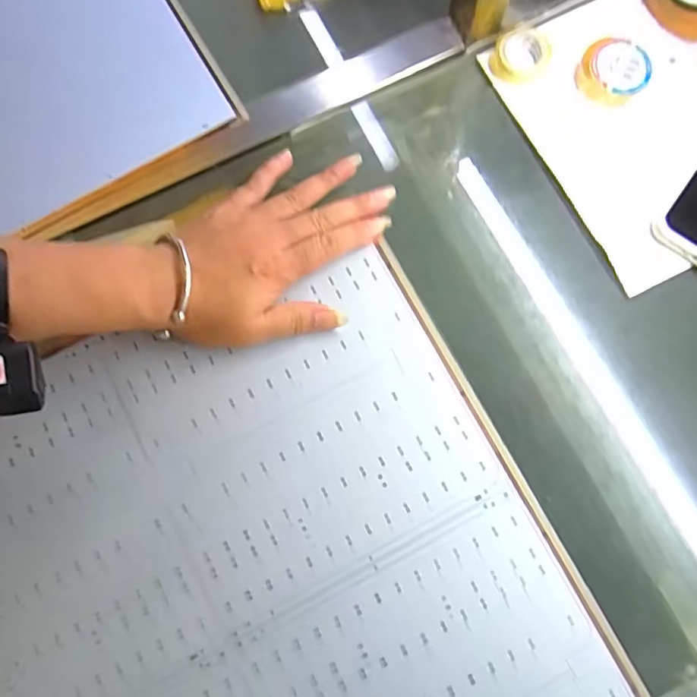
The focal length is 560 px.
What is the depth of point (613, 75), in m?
0.395
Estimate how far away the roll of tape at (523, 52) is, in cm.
40.5
